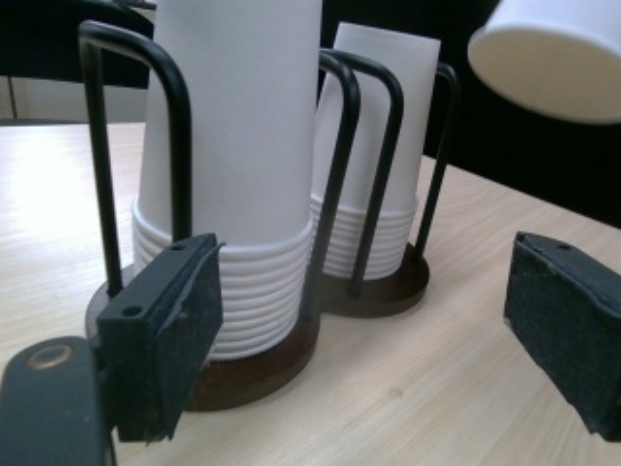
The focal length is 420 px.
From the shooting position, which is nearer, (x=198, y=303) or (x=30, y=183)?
(x=198, y=303)

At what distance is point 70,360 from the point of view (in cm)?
6.2

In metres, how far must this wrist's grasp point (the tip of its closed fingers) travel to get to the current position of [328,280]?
0.131

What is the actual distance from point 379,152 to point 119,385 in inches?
6.92

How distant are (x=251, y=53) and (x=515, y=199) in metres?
0.432

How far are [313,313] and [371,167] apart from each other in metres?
0.080

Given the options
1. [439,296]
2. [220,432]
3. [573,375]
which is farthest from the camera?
[439,296]

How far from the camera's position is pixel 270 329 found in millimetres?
182

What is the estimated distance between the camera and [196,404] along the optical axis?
0.538 feet

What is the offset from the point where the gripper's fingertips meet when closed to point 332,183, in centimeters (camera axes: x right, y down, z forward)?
(-0.4, -2.8, 6.2)

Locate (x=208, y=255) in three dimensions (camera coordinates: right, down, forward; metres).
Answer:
(-0.022, 0.005, 0.094)

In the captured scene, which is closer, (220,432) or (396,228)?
(220,432)

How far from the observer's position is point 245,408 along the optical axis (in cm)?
17.1

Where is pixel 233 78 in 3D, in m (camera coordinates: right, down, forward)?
(-0.024, -0.049, 0.133)

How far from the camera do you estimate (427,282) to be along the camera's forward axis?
0.261m

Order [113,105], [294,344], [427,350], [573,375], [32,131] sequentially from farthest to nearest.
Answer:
1. [113,105]
2. [32,131]
3. [427,350]
4. [294,344]
5. [573,375]

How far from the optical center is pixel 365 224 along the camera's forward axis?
0.706 feet

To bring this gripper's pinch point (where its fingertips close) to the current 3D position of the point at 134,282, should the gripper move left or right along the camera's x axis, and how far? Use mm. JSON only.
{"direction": "left", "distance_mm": 45}

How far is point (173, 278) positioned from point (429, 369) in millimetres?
164

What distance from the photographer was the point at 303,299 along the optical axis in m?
0.203

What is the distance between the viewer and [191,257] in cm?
8.7

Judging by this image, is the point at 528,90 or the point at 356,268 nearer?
the point at 528,90

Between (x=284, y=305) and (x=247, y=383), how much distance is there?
3.5 cm

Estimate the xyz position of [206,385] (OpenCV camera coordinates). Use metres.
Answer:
(-0.041, 0.060, 0.166)

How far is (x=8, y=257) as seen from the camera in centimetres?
23.5

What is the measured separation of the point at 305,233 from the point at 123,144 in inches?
12.88

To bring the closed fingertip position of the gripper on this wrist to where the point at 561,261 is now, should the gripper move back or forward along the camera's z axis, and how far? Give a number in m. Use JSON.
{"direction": "back", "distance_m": 0.030}
